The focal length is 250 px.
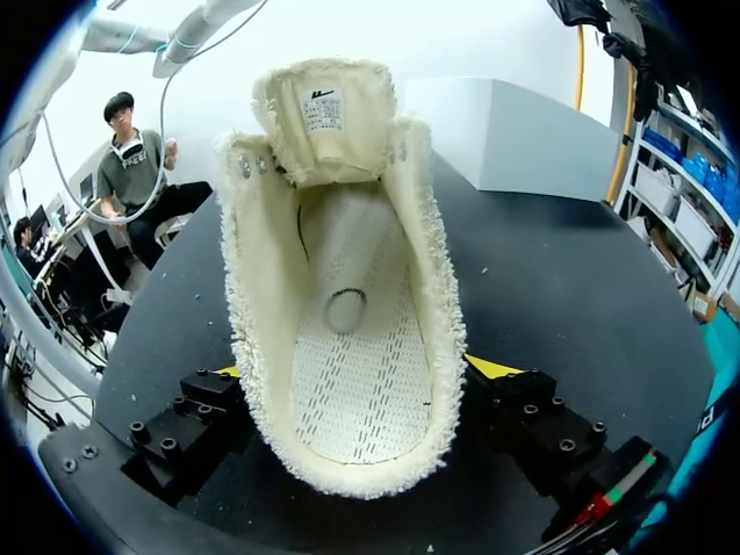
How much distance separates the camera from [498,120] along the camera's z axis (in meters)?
0.201

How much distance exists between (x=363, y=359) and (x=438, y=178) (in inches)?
10.32

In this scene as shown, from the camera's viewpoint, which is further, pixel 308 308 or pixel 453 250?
pixel 453 250

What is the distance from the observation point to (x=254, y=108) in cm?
9.4

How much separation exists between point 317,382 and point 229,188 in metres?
0.088

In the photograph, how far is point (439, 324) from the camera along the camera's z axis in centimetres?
7.5

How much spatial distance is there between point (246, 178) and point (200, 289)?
0.117 m

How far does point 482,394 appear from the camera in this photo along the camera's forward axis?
0.244 ft

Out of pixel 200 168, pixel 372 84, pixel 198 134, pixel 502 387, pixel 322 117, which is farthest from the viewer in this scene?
pixel 200 168

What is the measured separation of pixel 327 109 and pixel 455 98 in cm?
24.4

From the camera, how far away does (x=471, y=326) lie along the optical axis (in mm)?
133

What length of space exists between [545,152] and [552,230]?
11.5cm

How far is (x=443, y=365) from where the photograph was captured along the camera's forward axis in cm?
7.0

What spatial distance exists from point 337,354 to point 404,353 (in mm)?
32

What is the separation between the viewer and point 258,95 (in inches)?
3.55

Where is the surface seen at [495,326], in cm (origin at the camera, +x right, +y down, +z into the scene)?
(7.5, 3.0, 13.2)

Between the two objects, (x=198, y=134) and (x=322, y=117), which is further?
(x=198, y=134)

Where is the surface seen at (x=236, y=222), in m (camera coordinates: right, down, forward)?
(-0.050, -0.021, 0.081)

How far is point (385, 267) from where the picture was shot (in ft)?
0.512

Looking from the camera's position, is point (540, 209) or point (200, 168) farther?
point (200, 168)

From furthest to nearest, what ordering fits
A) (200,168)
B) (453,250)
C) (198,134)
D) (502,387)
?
(200,168), (198,134), (453,250), (502,387)

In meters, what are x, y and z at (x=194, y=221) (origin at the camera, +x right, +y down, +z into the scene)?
(-0.221, -0.070, 0.245)

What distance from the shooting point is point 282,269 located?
0.379ft
